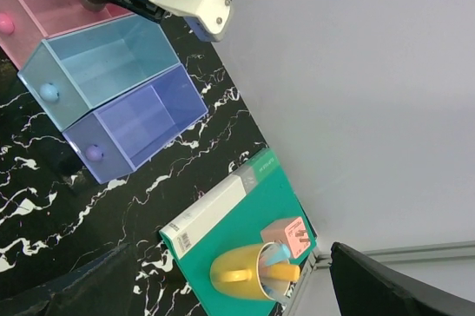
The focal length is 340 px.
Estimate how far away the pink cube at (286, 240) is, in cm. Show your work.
True size ≈ 7.4 cm
Edge pixels: (279, 219), (292, 256)
Size in pixels = sqrt((292 - 279)^2 + (256 - 219)^2) = 39 px
Distance from the camera = focal length * true size / size in pixels = 340 * 7.4 / 39 = 64.5 cm
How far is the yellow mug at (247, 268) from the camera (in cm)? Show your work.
True size ≈ 7.3 cm
Edge pixels: (244, 247), (253, 299)
Size in pixels = sqrt((253 - 244)^2 + (299 - 247)^2) = 53 px
Distance from the camera = focal length * true size / size in pixels = 340 * 7.3 / 53 = 46.8 cm
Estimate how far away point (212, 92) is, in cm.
60.8
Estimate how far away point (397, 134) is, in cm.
57.5
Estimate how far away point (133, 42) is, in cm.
47.1
